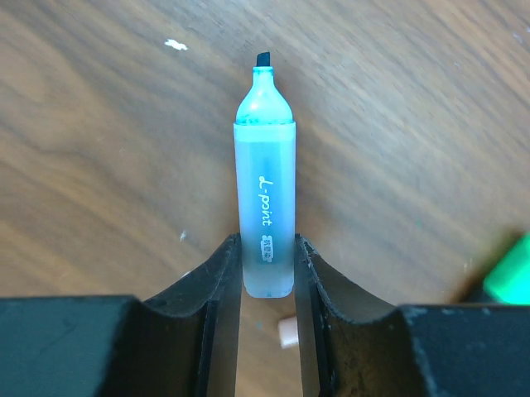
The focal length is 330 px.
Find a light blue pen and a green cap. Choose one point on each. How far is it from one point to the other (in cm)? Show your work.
Light blue pen: at (263, 126), depth ≈ 10.9 cm
Green cap: at (507, 283), depth ≈ 15.4 cm
Gap in the image plane ≈ 13.2 cm
Depth gap = 15.4 - 10.9 = 4.5 cm
Total distance = √(gap in the image plane² + depth gap²) = √(13.2² + 4.5²) = 13.9 cm
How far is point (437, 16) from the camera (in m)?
0.131
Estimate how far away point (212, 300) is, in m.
0.077
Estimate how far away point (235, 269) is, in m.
0.107
